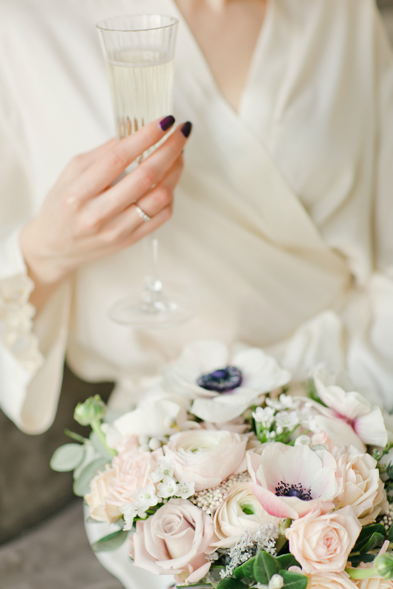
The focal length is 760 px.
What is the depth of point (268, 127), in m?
0.630
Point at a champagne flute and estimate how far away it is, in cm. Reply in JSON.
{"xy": [134, 110], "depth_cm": 50.5}
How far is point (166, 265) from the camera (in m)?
0.648
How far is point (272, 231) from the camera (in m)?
0.650
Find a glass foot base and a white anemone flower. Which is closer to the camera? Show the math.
Glass foot base: at (154, 311), depth ≈ 58.2 cm
White anemone flower: at (223, 379), depth ≈ 49.9 cm
Compare the depths: 49.9 < 58.2
Answer: white anemone flower
